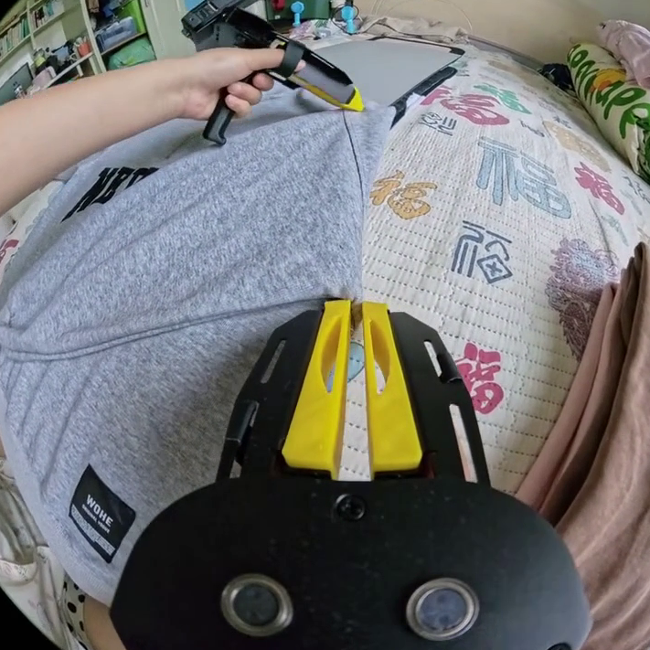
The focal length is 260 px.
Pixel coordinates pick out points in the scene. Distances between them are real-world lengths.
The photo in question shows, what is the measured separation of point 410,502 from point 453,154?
37.3 centimetres

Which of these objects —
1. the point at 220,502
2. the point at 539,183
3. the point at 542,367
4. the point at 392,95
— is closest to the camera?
the point at 220,502

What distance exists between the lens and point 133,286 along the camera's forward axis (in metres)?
0.200

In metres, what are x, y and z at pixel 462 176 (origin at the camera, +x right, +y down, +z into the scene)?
(0.160, -0.176, 0.246)

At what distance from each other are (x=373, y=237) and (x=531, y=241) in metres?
0.174

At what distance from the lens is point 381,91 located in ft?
1.094

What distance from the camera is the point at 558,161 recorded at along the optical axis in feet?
0.885

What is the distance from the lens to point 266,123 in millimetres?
292

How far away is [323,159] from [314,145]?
0.030 metres

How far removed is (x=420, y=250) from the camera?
0.211 m

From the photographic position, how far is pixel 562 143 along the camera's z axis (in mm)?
304

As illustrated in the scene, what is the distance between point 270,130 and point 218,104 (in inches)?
2.89

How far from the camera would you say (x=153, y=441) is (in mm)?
161

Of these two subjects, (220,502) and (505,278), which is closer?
(220,502)

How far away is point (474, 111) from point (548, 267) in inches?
14.78

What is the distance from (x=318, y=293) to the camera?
0.589 feet

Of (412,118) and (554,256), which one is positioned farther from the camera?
(412,118)

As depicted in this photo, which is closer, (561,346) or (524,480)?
(524,480)

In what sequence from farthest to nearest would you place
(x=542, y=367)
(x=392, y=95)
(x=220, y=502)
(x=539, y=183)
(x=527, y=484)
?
(x=392, y=95), (x=539, y=183), (x=542, y=367), (x=527, y=484), (x=220, y=502)

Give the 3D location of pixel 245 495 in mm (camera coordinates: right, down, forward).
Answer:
(-19, 39, 50)

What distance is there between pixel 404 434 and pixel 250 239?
0.193m

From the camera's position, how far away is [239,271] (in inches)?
7.70

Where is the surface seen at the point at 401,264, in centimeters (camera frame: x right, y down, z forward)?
(6.5, -5.1, 20.8)
